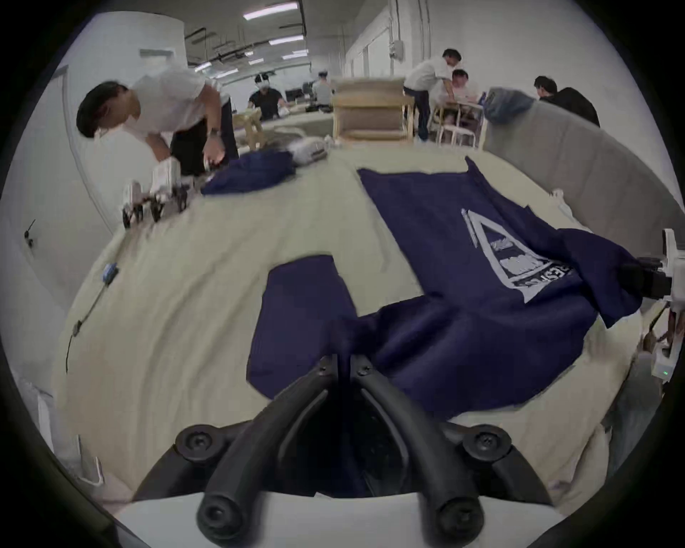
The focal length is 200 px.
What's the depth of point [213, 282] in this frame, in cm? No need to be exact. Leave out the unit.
28

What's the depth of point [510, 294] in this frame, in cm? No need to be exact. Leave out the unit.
22

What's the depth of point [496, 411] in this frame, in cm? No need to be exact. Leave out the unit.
13

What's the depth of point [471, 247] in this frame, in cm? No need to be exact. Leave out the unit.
29

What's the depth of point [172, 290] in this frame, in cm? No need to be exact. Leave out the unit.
27

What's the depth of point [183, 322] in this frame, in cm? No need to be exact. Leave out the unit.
23

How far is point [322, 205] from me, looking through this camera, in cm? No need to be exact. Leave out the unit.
40

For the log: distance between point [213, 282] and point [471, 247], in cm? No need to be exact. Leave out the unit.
42

